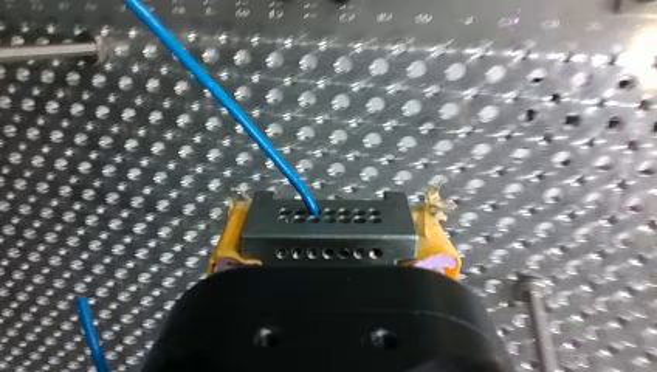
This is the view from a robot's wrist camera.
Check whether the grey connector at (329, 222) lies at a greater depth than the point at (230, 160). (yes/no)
No

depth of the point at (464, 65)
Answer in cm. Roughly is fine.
24 cm from the camera.

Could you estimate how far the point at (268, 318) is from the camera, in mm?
It's 76 mm away.

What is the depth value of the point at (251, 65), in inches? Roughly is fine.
Somewhere near 11 in.

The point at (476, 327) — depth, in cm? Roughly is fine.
That's 8 cm.

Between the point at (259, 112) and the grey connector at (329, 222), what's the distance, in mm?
roughly 176 mm

